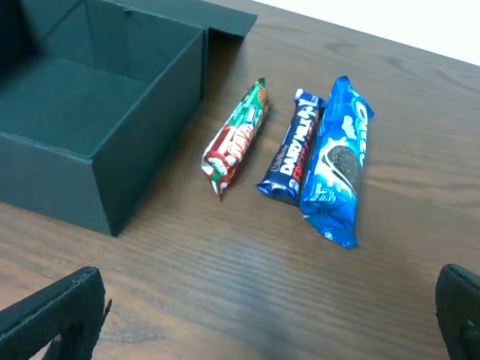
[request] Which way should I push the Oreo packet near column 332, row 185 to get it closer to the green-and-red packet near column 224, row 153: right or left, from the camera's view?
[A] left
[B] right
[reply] A
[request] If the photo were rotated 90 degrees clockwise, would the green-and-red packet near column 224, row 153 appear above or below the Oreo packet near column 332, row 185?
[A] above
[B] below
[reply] A
